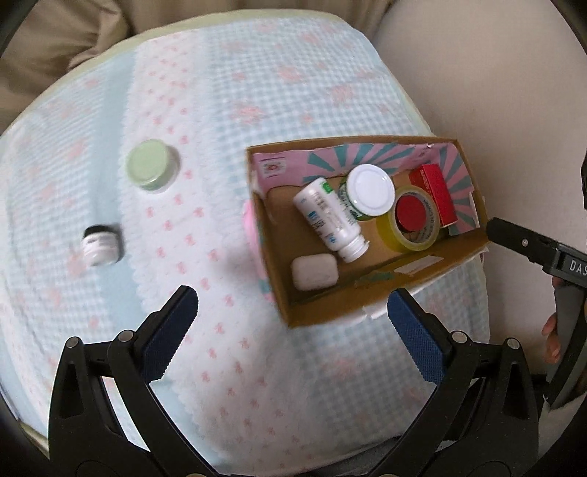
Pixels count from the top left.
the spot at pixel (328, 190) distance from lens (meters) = 0.278
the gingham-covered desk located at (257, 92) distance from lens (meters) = 0.350
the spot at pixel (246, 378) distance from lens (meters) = 0.257
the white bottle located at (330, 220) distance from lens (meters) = 0.277
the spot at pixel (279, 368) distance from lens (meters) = 0.267
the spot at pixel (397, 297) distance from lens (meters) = 0.100
